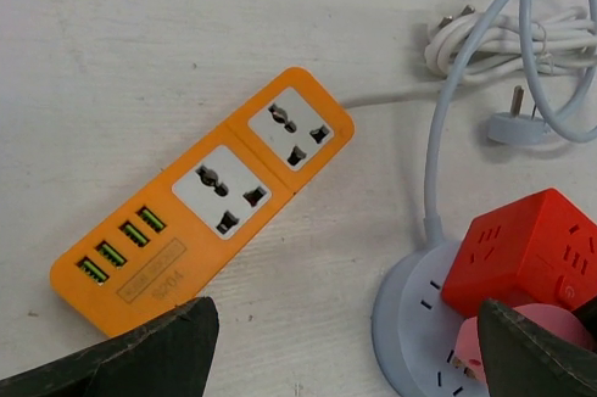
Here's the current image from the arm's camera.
> Which direction, left or right, is a sideways-moving arm going if it passes over the round blue socket hub before the orange power strip?
Left
> If a card slides sideways across the lens and the orange power strip is still visible after the pink plug is hidden, which side did the card come from, left or right?
Right
> With the camera held level facing south, which way from centre lies the pink plug, east or west?
West
